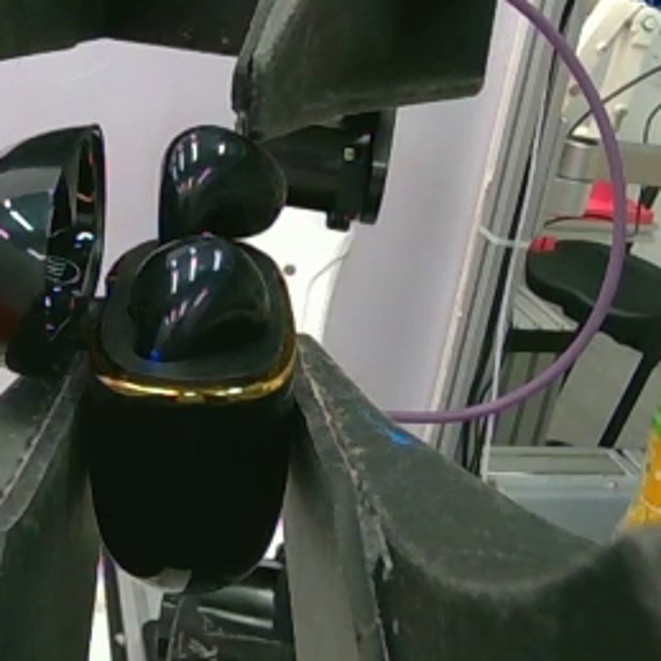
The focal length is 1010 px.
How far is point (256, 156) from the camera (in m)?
0.141
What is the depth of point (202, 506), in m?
0.123
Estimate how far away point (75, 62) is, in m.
0.722
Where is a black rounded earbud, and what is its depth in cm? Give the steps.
Position in the image: (218, 179)
Edge pixels: (162, 182), (284, 182)
Size in pixels = 284 - 162 = 122 px
Physical size ≈ 1.8 cm
Depth = focal length * physical size / size in pixels = 1010 * 1.8 / 122 = 14.9 cm
